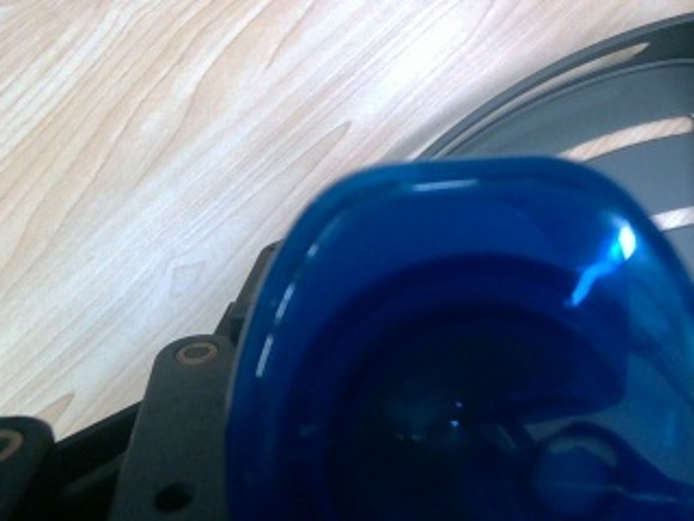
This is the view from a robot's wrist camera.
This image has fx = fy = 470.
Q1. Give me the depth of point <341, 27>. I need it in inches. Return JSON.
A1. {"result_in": 8.7}

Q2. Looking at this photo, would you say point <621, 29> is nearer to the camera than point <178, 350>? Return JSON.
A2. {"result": false}

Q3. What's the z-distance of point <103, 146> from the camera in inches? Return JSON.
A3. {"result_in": 8.8}

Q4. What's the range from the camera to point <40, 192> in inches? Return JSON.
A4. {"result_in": 8.8}

